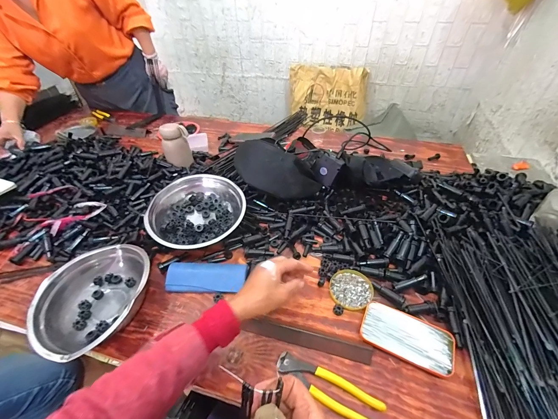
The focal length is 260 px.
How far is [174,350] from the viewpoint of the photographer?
1.075ft

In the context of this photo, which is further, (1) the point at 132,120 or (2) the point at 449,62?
(2) the point at 449,62

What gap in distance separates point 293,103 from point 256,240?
1.276 m

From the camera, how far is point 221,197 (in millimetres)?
688

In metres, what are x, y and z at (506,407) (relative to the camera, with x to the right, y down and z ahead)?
(0.326, 0.284, 0.371)

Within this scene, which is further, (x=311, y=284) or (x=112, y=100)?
(x=112, y=100)

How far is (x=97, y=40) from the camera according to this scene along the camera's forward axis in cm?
102.9

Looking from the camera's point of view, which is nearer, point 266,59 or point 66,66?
point 66,66

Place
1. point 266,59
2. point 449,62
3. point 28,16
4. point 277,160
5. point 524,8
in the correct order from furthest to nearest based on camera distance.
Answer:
point 266,59 > point 449,62 > point 524,8 > point 28,16 > point 277,160

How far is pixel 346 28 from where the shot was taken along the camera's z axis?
1483 mm

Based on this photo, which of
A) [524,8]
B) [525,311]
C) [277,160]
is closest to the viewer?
[525,311]

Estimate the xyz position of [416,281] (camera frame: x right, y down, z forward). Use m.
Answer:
(0.271, 0.143, 0.509)

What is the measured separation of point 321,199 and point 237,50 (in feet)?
4.869

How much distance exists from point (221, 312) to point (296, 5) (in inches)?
67.31

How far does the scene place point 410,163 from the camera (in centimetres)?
83.1

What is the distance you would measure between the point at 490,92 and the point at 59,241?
1.796 metres

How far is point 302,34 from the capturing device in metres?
1.564

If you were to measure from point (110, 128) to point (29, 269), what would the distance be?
0.711 meters

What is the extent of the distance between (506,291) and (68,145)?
4.144 ft

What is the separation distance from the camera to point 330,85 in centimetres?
151.8

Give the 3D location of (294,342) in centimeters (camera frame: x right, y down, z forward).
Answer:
(2.7, 23.6, 45.8)

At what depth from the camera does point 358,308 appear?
19.33 inches

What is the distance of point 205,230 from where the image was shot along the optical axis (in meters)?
0.609
